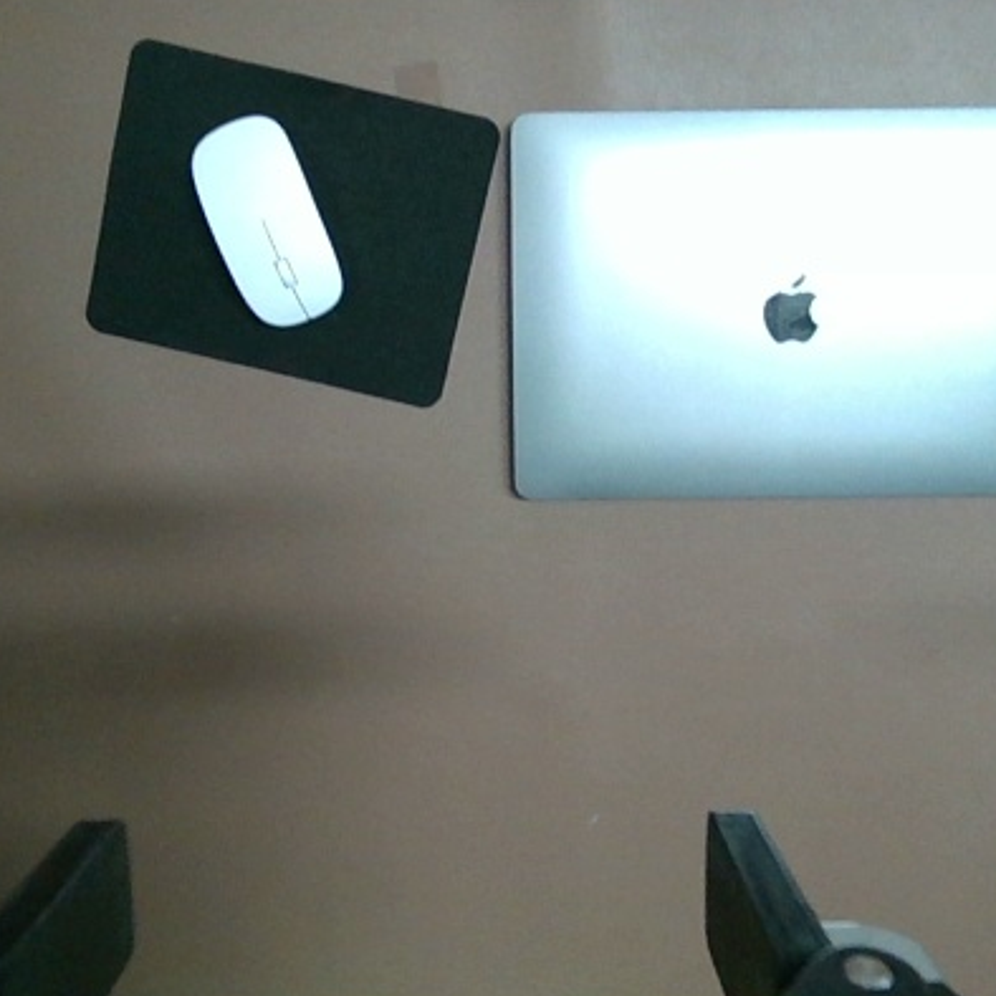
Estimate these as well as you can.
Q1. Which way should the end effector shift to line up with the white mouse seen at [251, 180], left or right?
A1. left

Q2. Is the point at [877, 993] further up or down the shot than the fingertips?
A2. down

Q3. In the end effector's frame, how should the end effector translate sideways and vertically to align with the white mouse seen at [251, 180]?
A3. 11.4 cm to the left; 18.3 cm up

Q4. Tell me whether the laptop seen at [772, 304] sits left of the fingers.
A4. no

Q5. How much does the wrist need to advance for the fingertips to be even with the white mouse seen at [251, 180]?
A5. around 37.1 cm

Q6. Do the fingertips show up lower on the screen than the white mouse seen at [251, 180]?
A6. yes

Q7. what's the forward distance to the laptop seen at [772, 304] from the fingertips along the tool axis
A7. around 38.6 cm

